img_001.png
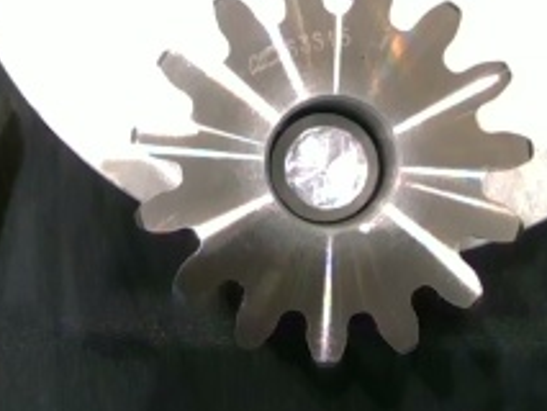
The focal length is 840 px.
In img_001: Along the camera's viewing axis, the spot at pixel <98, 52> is 13.6 cm out.
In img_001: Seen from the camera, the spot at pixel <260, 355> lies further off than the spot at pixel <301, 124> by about 4.1 cm.
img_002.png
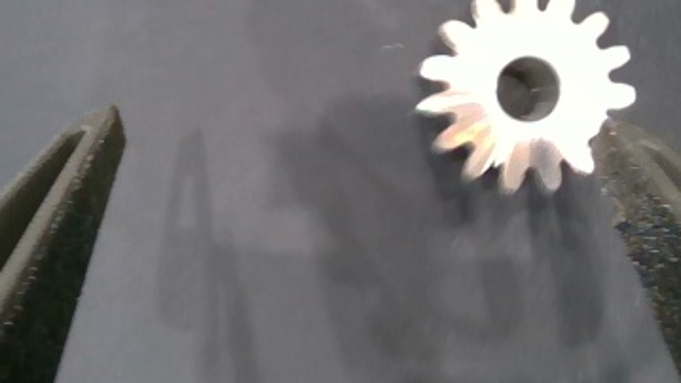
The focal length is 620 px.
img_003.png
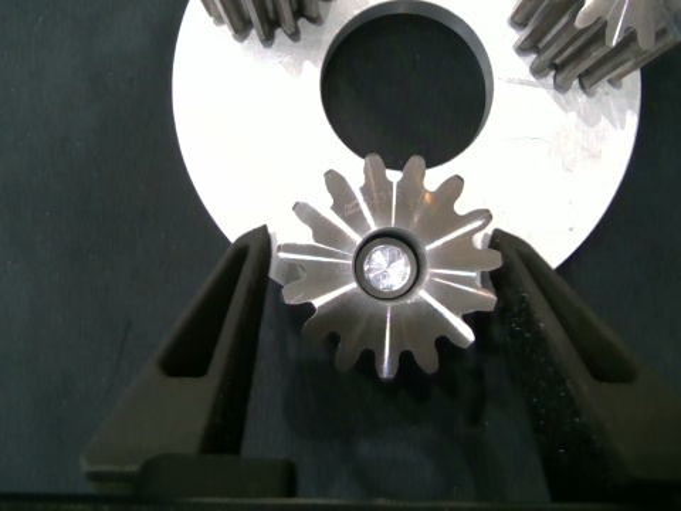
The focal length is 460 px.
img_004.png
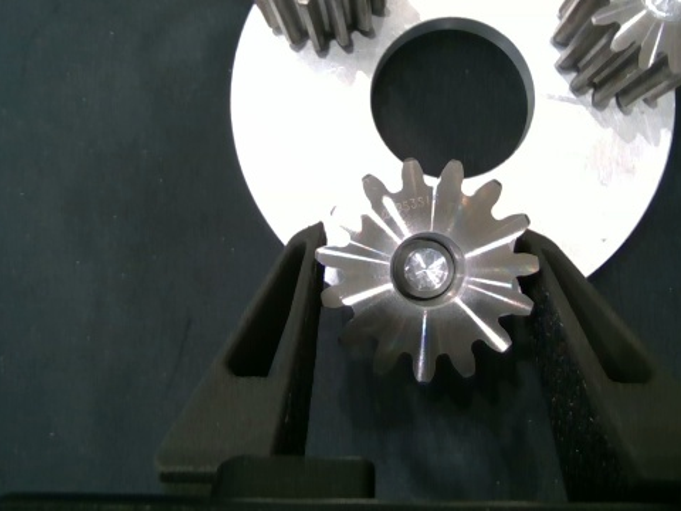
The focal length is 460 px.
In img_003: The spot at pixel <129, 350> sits 14.1 cm from the camera.
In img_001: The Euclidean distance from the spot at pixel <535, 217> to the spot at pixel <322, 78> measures 5.5 cm.
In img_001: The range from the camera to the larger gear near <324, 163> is 10.6 cm.
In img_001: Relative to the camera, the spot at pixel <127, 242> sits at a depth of 14.5 cm.
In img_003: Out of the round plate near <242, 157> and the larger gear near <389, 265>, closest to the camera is the larger gear.
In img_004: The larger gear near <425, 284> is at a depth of 9.8 cm.
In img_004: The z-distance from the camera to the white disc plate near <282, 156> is 14.8 cm.
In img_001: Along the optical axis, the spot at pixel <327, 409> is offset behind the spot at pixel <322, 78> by 4.4 cm.
